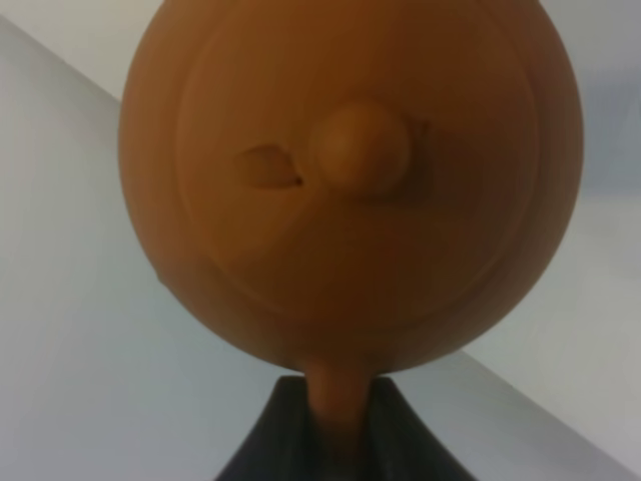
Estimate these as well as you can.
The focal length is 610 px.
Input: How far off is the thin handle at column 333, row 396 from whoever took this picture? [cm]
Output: 9.8 cm
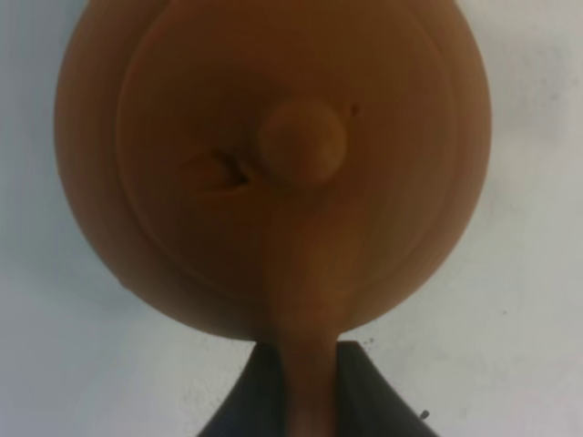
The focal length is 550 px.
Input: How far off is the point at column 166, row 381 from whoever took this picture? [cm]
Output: 17.2 cm
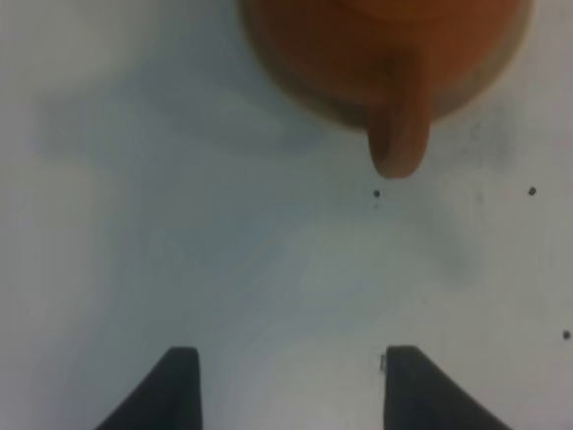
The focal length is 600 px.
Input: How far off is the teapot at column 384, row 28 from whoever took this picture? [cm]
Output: 17.8 cm
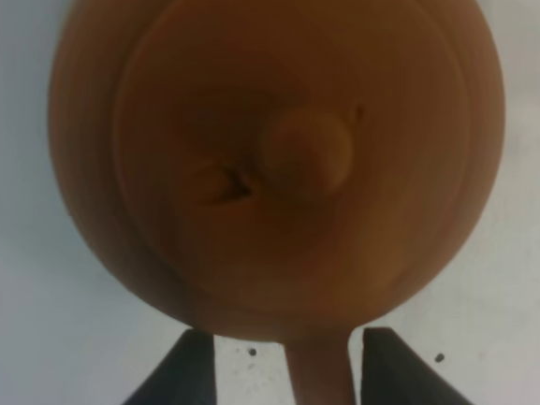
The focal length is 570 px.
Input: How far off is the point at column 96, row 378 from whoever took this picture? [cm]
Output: 17.5 cm
